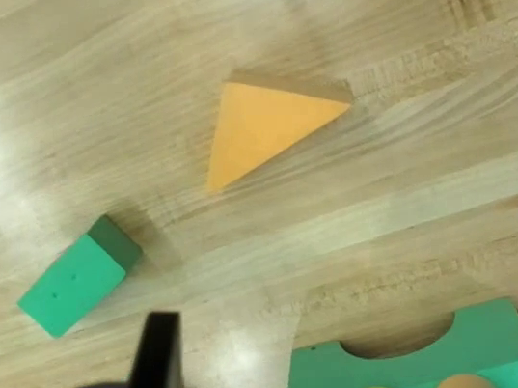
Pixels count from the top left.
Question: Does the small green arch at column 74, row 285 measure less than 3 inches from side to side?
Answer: Yes.

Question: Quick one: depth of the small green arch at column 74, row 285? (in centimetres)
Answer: 45.8 centimetres.

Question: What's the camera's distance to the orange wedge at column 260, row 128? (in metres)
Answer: 0.402 metres.

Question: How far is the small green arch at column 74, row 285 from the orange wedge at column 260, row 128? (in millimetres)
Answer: 160 millimetres.

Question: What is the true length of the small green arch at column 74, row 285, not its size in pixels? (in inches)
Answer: 3.3 inches.

